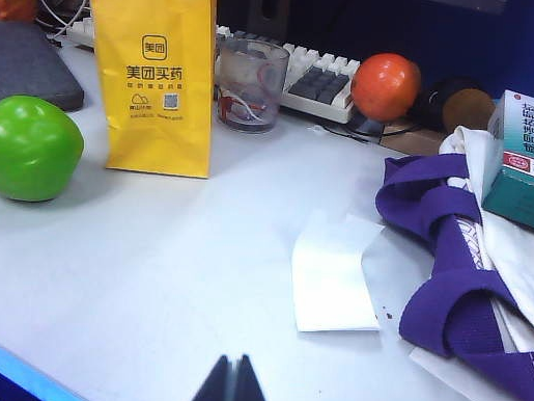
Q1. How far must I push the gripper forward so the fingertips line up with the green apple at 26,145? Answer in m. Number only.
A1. 0.242

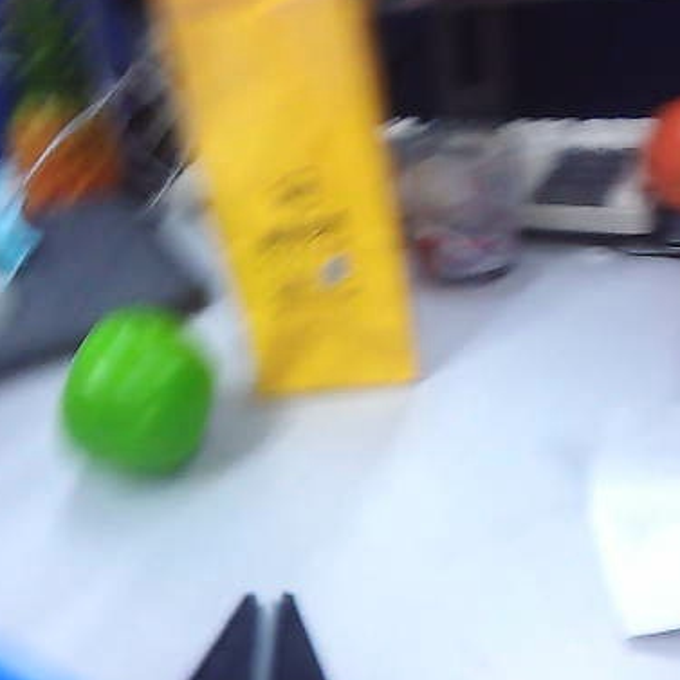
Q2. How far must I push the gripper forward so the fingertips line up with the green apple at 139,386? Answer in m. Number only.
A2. 0.245

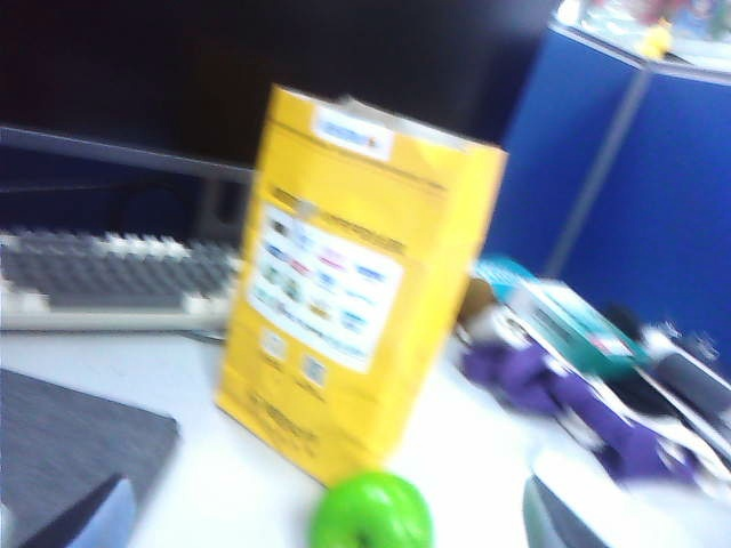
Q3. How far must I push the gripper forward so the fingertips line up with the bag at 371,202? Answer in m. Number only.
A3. 0.248

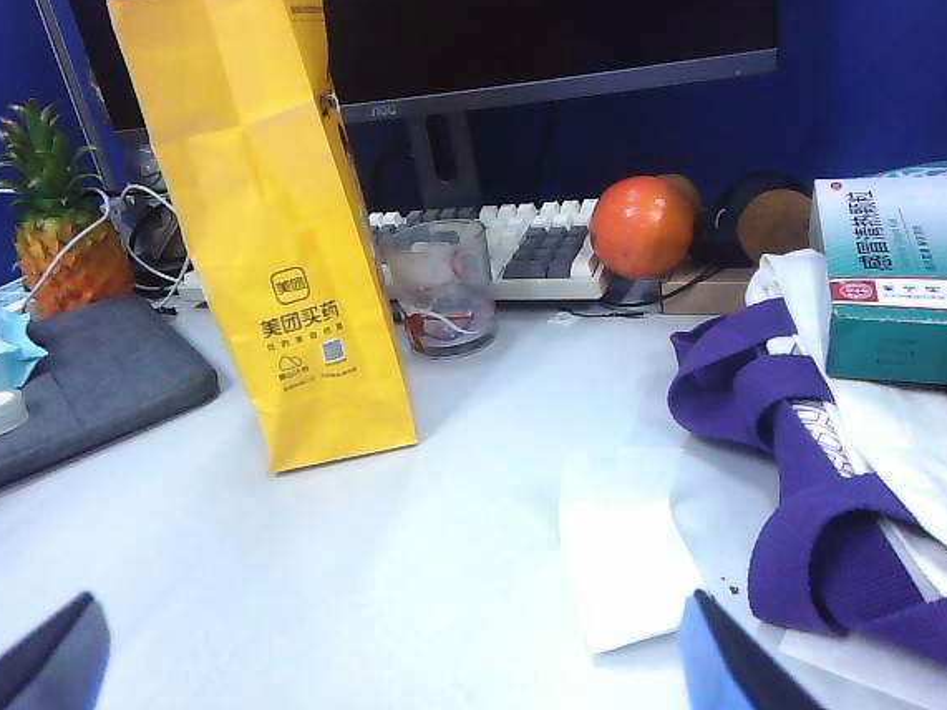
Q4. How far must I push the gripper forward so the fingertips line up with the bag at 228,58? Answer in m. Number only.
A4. 0.328

